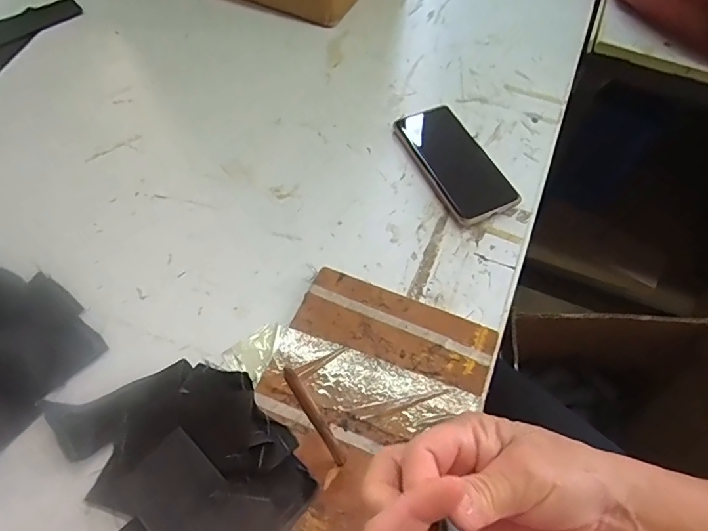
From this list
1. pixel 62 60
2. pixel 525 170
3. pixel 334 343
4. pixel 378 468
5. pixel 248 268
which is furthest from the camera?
pixel 62 60

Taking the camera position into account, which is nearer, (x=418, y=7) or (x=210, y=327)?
(x=210, y=327)

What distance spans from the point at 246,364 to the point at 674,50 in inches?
26.43

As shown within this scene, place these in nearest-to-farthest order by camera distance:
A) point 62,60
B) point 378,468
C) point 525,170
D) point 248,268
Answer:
point 378,468 < point 248,268 < point 525,170 < point 62,60

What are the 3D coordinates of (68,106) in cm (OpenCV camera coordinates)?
(-32.7, -18.3, 60.1)

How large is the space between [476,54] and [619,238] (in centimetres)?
63.4

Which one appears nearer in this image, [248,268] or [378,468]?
[378,468]

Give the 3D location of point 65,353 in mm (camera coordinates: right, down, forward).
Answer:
(-245, 75, 444)

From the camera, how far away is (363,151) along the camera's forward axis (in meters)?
0.566

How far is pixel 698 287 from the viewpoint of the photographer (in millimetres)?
1014

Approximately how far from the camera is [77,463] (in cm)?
39.9

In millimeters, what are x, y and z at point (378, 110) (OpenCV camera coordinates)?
(31, -189, 600)

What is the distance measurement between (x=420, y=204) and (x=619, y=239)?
746 mm

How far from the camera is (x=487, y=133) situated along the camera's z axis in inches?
22.54

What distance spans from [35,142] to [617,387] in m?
1.013

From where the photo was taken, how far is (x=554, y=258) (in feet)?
3.890

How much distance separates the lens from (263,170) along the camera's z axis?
21.61 inches

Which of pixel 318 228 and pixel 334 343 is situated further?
pixel 318 228

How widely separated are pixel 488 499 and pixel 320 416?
0.680 feet

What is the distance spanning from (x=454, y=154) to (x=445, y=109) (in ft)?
0.186

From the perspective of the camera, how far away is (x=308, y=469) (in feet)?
1.253

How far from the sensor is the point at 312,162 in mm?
554

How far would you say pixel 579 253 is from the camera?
1.140m
